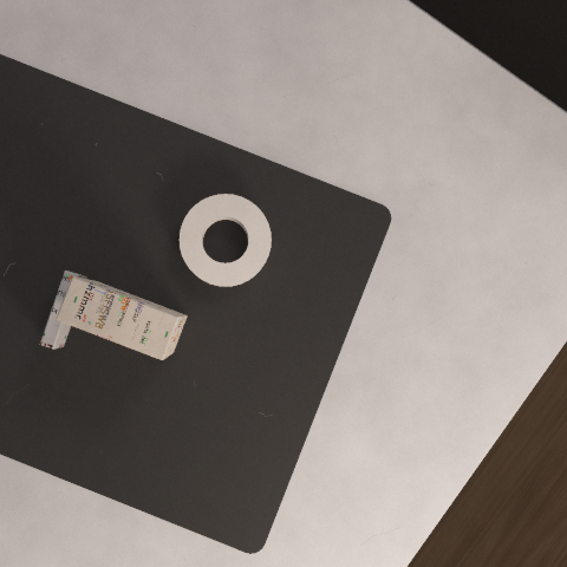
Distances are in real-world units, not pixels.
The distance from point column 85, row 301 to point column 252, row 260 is 126 millimetres.
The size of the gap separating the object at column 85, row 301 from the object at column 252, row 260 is 27 millimetres.
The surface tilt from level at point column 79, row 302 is 0°.
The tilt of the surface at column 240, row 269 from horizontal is 0°.
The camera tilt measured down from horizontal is 86°.
